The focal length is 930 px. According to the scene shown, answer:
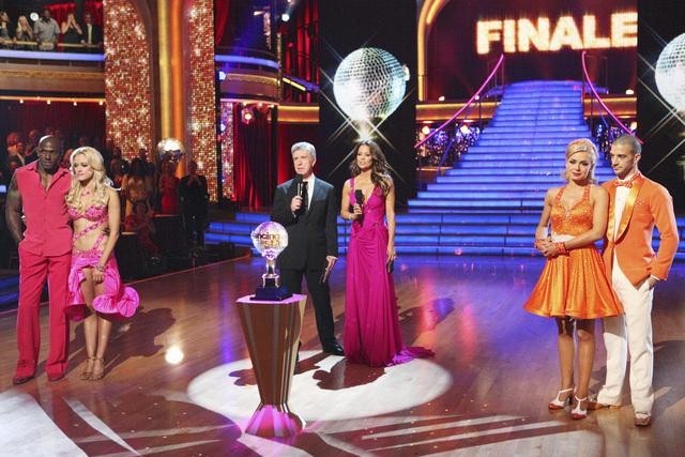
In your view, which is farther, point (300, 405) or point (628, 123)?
point (628, 123)

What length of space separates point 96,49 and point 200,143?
172 inches

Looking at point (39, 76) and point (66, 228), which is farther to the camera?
point (39, 76)

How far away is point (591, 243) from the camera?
4539mm

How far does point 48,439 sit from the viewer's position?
4430mm

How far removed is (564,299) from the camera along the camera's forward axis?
4.56 meters

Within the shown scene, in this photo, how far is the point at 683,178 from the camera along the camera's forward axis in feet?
46.4

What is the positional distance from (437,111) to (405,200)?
8.75 m

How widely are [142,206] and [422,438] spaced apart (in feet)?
26.3

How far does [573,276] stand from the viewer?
15.0 feet

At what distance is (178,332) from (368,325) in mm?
1986

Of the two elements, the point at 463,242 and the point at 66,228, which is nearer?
the point at 66,228

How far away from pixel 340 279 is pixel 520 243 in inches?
139

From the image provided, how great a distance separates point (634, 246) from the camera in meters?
4.53

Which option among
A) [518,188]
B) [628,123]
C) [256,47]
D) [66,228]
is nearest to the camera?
[66,228]

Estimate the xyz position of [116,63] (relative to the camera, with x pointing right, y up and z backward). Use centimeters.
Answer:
(-418, 305, -1716)

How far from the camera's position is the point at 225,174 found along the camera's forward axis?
1956 cm

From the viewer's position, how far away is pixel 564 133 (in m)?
18.3

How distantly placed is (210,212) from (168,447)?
503 inches

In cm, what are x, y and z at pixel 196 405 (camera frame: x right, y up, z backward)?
(-79, -96, -505)

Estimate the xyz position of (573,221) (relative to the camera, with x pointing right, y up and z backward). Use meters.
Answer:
(1.14, 0.04, -4.59)

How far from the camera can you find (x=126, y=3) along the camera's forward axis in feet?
55.6

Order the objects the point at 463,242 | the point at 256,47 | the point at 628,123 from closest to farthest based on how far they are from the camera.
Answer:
the point at 463,242, the point at 256,47, the point at 628,123
